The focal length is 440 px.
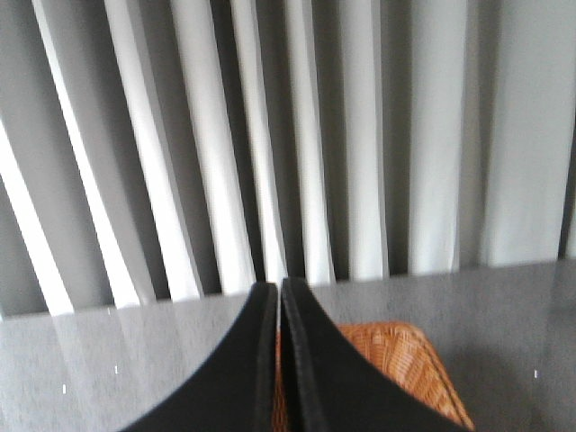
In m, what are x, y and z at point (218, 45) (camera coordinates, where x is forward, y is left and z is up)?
(0.648, 0.103, 0.220)

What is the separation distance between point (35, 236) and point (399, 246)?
1.965 ft

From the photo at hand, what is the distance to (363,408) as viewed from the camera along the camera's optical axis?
62 millimetres

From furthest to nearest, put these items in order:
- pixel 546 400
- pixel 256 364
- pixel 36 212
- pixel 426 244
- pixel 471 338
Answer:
pixel 426 244 > pixel 36 212 > pixel 471 338 > pixel 546 400 > pixel 256 364

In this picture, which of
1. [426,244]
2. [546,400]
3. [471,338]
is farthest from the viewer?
[426,244]

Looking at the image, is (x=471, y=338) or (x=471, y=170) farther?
(x=471, y=170)

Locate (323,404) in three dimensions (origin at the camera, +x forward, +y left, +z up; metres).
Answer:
(0.062, -0.005, -0.029)

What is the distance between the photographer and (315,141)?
0.67 m

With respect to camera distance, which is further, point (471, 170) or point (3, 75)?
point (471, 170)

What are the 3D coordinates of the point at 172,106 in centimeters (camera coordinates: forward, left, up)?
(67.7, 17.8, 13.7)

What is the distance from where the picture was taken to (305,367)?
73mm

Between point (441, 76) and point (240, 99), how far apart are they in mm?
299

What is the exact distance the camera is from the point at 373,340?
0.55 metres

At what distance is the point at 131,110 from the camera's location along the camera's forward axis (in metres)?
0.65

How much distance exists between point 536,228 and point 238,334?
0.80 m

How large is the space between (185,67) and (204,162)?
0.14 metres

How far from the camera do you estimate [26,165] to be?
0.66 m

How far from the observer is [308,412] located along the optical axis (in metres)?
0.07

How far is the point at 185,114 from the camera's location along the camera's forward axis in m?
0.69

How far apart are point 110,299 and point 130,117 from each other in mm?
339

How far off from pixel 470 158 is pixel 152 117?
496mm

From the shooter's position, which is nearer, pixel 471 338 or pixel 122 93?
pixel 471 338

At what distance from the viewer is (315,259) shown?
2.489ft
